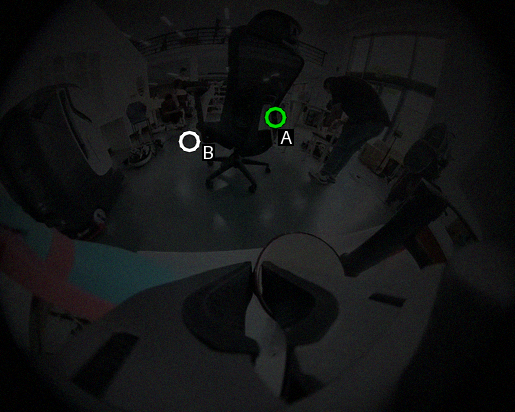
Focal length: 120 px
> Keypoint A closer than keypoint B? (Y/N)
Y
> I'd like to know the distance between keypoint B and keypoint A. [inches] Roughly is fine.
64 inches
